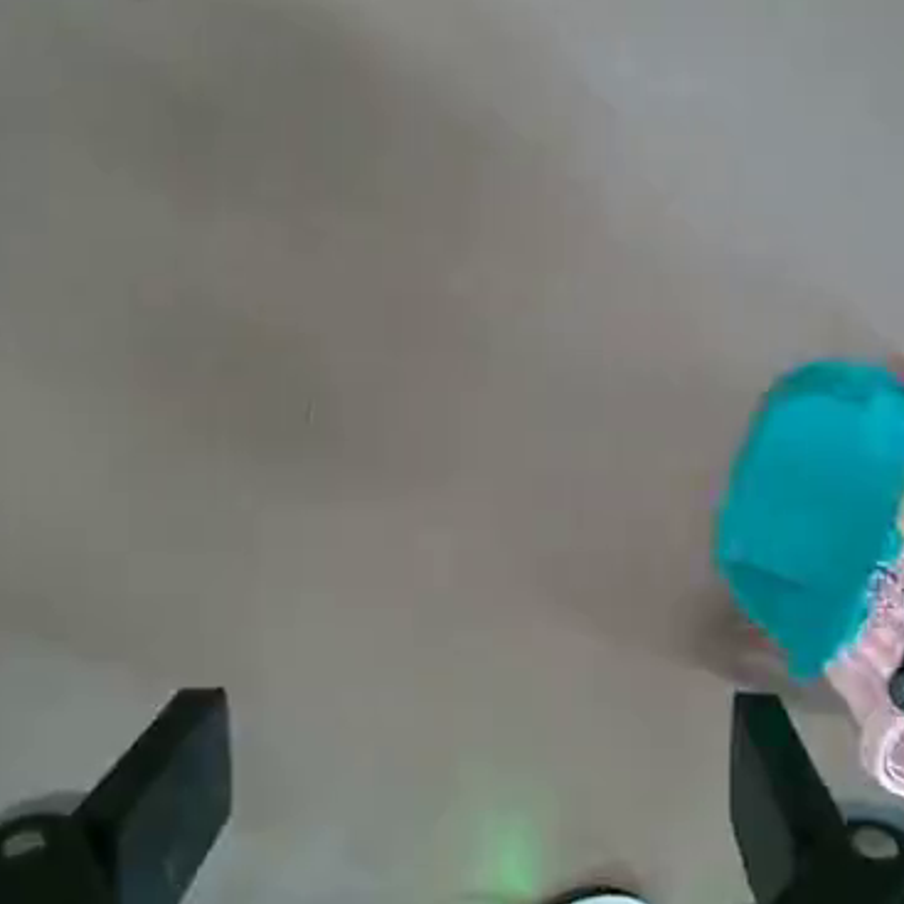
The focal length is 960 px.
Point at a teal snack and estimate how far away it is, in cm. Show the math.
Position in the image: (821, 513)
Edges: (760, 630), (889, 373)
Apparent size = sqrt((889 - 760)^2 + (630 - 373)^2) = 288 px
True size: about 7.2 cm
Depth = focal length * true size / apparent size = 960 * 7.2 / 288 = 24.0 cm
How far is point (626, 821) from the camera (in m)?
0.832
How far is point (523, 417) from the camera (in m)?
0.631
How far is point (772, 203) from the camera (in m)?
0.619
